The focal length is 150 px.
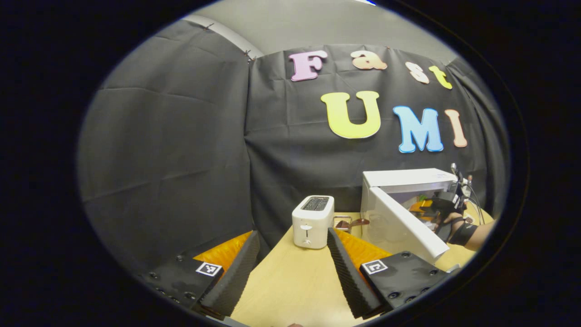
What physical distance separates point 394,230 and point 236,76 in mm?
1171

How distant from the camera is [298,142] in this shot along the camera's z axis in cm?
80.7

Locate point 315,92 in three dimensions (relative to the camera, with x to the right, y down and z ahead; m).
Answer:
(0.145, -0.520, 0.786)

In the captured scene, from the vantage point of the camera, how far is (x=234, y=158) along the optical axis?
75.3 cm

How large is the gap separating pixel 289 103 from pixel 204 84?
53.4 centimetres

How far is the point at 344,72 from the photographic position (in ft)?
2.39

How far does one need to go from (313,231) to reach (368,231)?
0.634 ft

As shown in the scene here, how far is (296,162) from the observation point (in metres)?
0.82

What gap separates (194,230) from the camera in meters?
0.47

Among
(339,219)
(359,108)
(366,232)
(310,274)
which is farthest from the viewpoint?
(359,108)

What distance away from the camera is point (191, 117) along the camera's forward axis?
1.664 feet

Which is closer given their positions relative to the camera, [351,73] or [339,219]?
[339,219]

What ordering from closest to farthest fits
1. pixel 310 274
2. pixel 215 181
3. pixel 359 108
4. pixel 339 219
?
1. pixel 310 274
2. pixel 339 219
3. pixel 215 181
4. pixel 359 108

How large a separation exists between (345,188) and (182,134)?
2.816 ft

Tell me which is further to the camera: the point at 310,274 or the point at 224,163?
the point at 224,163

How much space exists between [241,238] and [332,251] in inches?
3.32

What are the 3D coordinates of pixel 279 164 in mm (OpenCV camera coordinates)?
(-70, -14, 841)

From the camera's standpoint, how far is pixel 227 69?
68.5 cm

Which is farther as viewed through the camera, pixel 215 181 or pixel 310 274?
pixel 215 181

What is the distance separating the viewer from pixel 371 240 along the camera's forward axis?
0.35 metres

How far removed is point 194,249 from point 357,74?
56.48 inches

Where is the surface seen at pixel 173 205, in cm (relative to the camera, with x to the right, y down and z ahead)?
(-46.1, 17.2, 40.7)

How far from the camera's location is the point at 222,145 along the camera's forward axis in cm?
68.3
